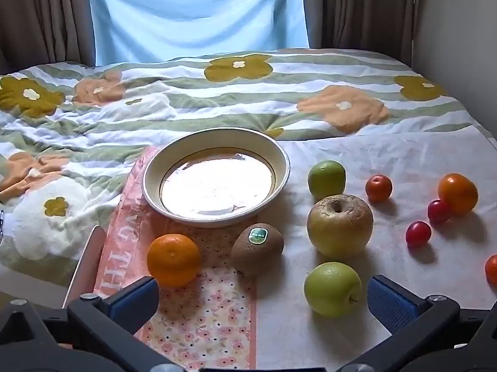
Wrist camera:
Query: Which side of the kiwi, left or right as the camera sees it, would you poke so that it slides farther from the orange at x=173, y=259?
Result: left
Query: In a mirror-image copy of this photo, is the kiwi to the left or right of the orange at x=173, y=259?
Result: left
